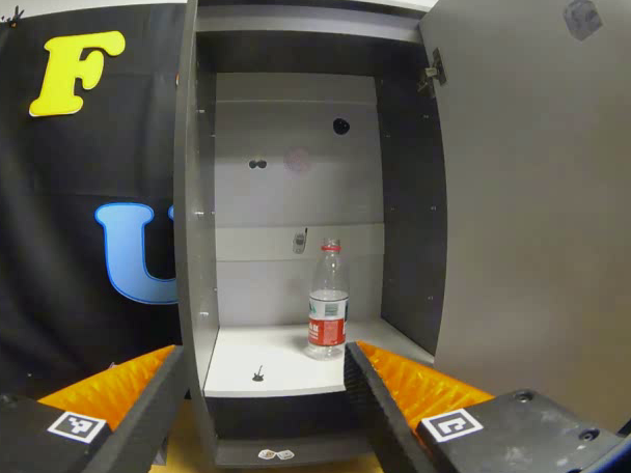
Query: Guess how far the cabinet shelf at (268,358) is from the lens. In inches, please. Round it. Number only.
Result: 22
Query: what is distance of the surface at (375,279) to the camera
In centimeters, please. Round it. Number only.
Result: 74
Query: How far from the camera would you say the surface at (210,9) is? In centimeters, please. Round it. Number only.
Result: 36
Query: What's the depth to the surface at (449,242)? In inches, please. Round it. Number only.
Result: 18
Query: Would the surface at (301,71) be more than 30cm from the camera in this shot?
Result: Yes.
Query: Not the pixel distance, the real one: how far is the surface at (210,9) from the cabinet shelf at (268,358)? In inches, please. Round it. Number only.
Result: 26
